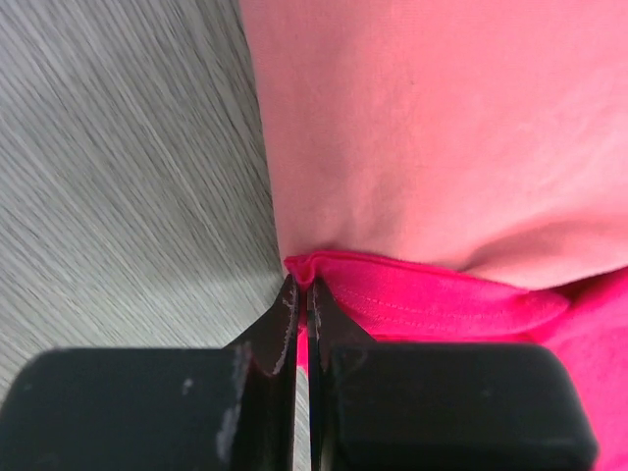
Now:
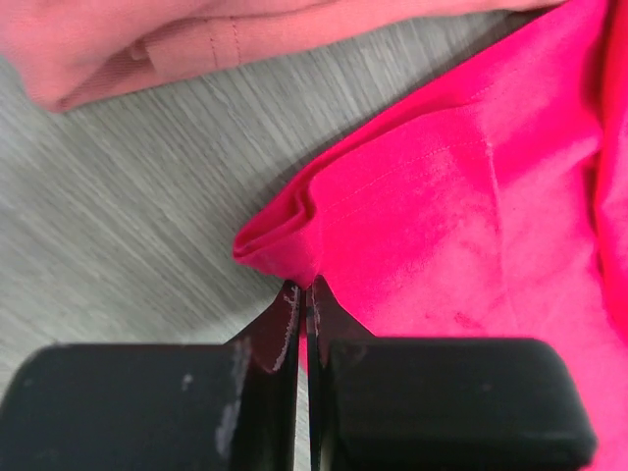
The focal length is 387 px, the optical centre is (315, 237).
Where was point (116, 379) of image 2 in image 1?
on the gripper
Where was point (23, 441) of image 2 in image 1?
on the gripper
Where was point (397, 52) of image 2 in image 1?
hidden
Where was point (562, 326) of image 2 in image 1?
hidden
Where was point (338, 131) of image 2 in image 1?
hidden
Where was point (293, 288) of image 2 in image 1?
on the gripper
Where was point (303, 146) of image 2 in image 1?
hidden
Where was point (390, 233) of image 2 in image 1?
hidden
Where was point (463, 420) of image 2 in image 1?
on the gripper
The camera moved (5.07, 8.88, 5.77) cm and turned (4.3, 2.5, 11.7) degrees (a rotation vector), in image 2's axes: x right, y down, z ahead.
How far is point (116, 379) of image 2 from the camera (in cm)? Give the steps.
Same point in image 1: it moves with the camera, so can't triangulate
Estimated depth: about 3.2 cm
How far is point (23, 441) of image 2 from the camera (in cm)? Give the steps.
Same point in image 1: it moves with the camera, so can't triangulate
Estimated depth: about 2.9 cm
